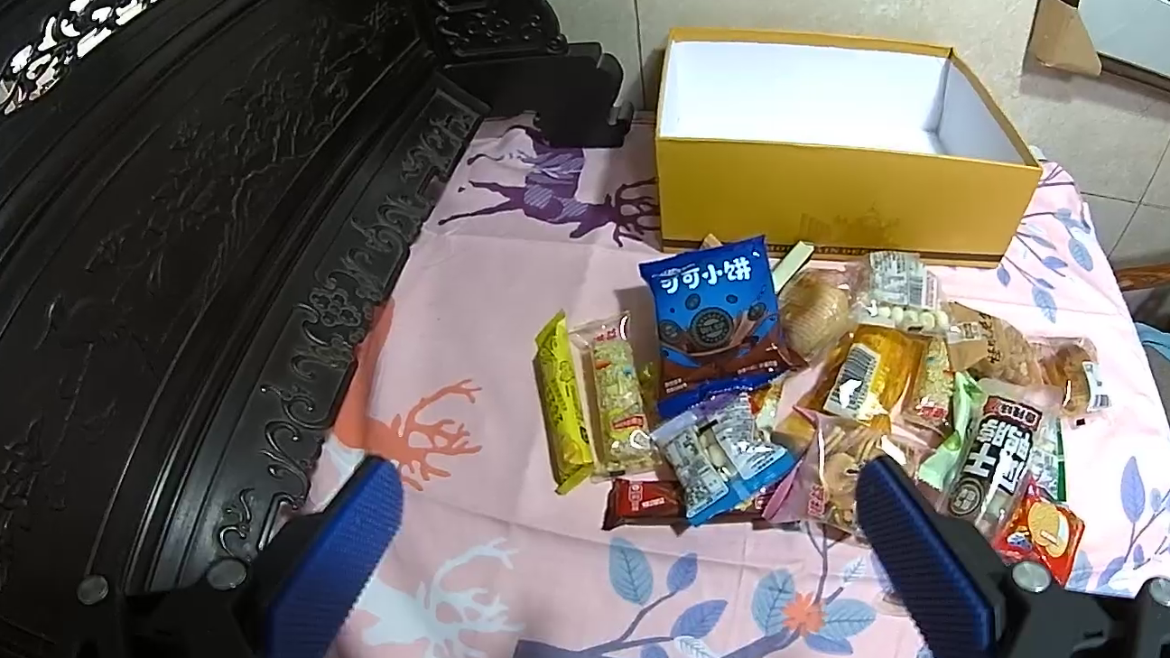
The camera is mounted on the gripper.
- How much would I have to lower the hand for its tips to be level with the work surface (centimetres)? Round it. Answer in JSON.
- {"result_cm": 22}
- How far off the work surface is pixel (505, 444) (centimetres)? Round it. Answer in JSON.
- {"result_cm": 0}
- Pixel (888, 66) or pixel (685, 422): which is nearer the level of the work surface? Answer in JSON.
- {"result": "pixel (685, 422)"}
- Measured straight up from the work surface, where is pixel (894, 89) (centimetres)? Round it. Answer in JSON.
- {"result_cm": 6}
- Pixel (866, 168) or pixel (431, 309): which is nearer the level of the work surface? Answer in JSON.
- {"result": "pixel (431, 309)"}
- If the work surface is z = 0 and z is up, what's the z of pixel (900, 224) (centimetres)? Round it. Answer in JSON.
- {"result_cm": 5}
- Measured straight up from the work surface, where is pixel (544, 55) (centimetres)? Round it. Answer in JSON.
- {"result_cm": 11}
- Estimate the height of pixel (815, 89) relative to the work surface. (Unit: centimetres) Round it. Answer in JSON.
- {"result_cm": 5}
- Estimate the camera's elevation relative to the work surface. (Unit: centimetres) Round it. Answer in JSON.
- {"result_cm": 35}
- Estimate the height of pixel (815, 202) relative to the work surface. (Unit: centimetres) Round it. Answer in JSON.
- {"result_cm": 7}
